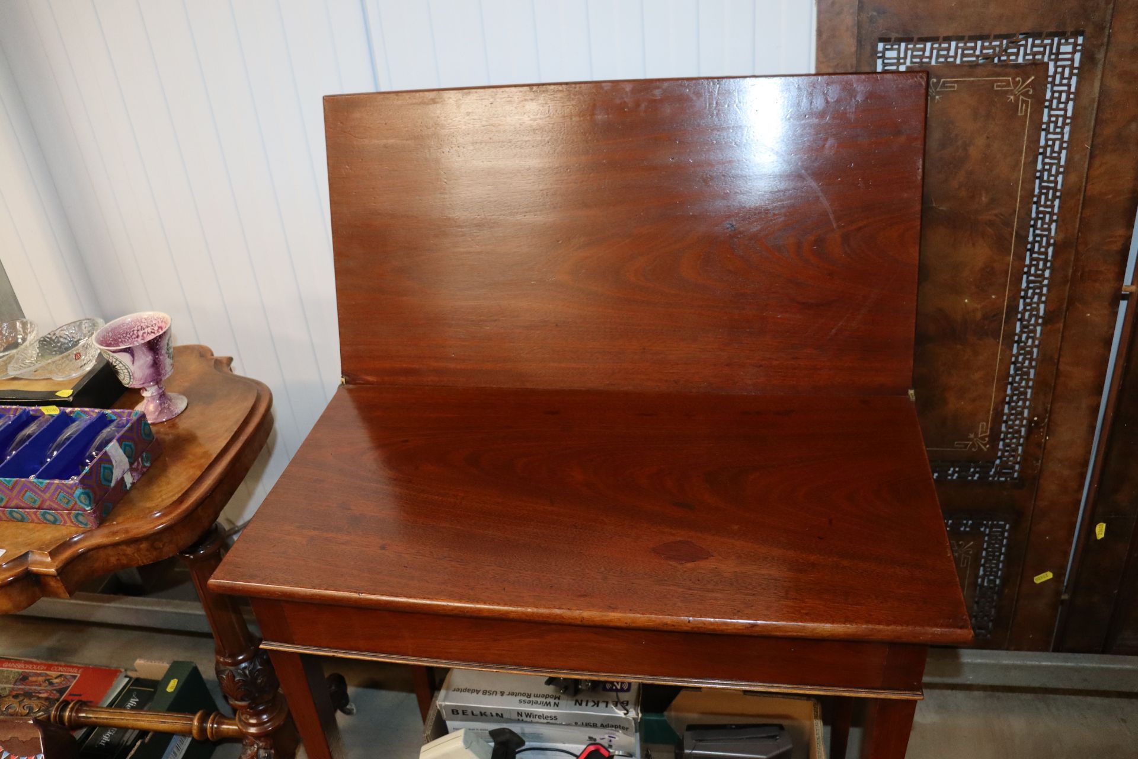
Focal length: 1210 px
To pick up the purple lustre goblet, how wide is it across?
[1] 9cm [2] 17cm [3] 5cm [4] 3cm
1
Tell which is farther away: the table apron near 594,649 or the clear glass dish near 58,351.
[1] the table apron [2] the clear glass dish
2
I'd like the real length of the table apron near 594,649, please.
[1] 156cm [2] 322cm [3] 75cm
3
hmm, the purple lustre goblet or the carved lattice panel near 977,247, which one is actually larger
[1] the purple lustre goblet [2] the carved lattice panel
2
